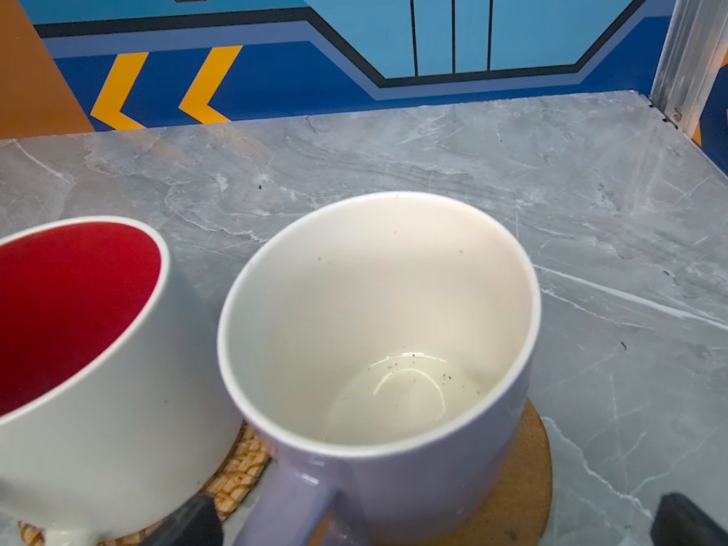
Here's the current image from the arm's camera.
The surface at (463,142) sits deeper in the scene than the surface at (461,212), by 22.0 centimetres.
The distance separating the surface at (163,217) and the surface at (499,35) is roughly 32.6 centimetres.
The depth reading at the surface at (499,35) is 39.2 centimetres.
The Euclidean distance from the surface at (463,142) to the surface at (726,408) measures 26.0 centimetres.
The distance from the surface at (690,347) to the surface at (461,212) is 15.7 centimetres.
